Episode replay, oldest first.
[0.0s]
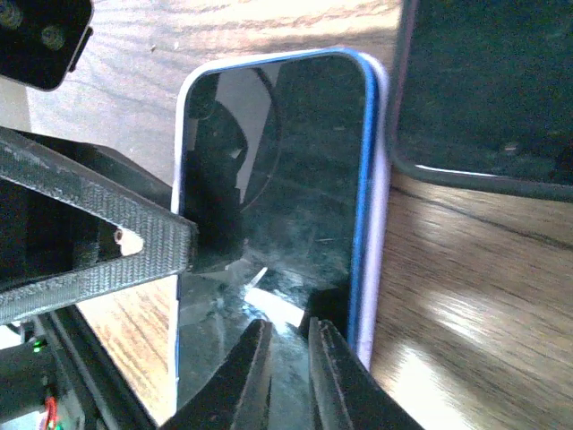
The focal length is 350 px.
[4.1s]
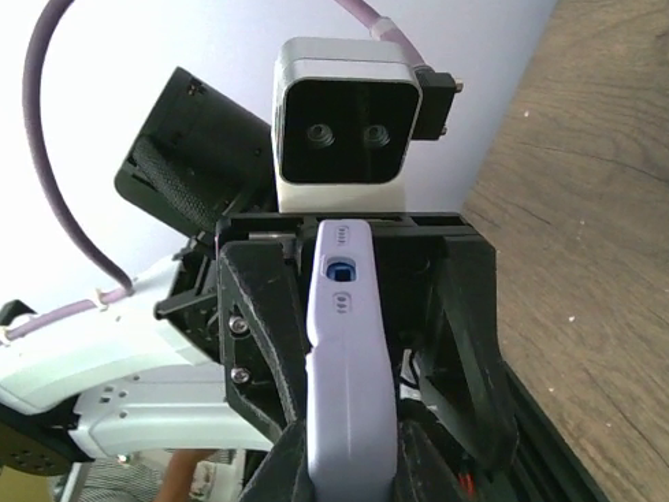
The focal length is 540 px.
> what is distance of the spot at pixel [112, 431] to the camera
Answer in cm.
40.9 centimetres
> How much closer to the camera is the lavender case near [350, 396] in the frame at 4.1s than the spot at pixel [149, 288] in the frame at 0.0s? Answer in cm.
13.0 centimetres
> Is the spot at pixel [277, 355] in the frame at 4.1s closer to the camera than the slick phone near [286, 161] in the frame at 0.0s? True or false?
false
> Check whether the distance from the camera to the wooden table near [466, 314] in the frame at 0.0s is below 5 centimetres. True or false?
false
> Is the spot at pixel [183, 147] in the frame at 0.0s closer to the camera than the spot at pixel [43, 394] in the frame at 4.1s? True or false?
true
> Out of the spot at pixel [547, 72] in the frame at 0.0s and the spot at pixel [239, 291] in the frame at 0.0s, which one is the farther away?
the spot at pixel [239, 291] in the frame at 0.0s
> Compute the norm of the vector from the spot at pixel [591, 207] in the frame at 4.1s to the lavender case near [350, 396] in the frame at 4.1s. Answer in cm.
39.0 centimetres
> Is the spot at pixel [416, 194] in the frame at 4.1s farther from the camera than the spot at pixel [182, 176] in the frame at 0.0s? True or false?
true
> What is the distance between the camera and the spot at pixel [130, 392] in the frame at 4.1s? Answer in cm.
42.0 centimetres
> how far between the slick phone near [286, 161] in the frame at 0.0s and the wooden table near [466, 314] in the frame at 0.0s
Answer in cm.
6.6 centimetres
